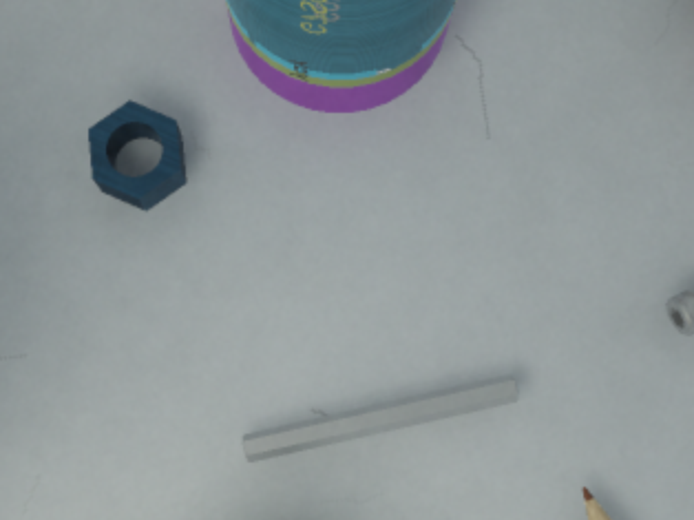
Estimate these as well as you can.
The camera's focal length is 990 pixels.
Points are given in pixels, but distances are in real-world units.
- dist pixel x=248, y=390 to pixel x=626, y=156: 10.1 centimetres
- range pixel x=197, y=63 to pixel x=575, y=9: 8.8 centimetres
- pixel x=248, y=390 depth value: 21.6 centimetres
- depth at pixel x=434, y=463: 21.4 centimetres
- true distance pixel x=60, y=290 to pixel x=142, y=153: 3.6 centimetres
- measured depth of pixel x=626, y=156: 23.1 centimetres
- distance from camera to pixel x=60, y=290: 22.0 centimetres
